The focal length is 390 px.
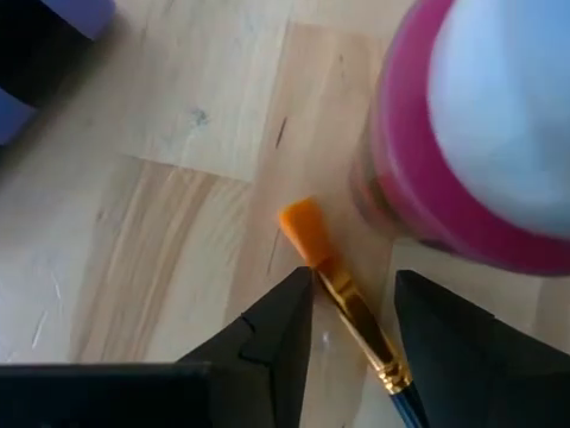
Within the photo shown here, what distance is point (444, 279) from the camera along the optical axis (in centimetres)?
10.4

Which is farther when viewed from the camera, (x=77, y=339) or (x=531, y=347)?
(x=77, y=339)

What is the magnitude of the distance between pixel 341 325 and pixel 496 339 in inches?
1.93

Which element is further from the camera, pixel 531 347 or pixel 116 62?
pixel 116 62

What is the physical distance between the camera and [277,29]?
11.0 centimetres

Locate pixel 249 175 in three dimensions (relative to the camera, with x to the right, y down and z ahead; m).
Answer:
(-0.010, -0.011, 0.110)

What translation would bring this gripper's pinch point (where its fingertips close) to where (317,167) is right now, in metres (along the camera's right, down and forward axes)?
(-0.011, -0.033, 0.000)

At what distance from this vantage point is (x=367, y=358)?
10.5 cm

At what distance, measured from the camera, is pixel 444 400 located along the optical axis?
0.239 ft

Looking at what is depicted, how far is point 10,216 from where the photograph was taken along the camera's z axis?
0.118 meters

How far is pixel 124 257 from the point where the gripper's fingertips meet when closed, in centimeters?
6.7

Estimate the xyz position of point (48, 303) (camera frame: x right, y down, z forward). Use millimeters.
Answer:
(-68, 26, 116)

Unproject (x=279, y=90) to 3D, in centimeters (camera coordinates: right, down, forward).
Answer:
(-0.1, -3.5, 11.0)

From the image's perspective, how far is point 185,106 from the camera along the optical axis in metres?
0.113

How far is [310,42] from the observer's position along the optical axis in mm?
109

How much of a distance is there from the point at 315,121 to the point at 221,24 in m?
0.039

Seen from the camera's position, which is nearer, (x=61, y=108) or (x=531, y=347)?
(x=531, y=347)

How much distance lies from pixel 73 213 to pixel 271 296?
0.067 m

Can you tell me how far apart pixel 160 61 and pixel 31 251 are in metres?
0.066

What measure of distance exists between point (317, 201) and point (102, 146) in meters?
0.064

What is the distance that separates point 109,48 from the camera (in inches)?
4.54

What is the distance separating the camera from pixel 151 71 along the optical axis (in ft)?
0.374

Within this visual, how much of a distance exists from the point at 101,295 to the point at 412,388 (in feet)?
0.300

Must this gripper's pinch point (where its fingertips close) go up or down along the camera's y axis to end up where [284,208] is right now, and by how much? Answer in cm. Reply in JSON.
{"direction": "up", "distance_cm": 2.2}

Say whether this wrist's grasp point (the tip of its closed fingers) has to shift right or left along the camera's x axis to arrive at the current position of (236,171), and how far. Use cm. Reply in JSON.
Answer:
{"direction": "left", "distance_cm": 3.4}
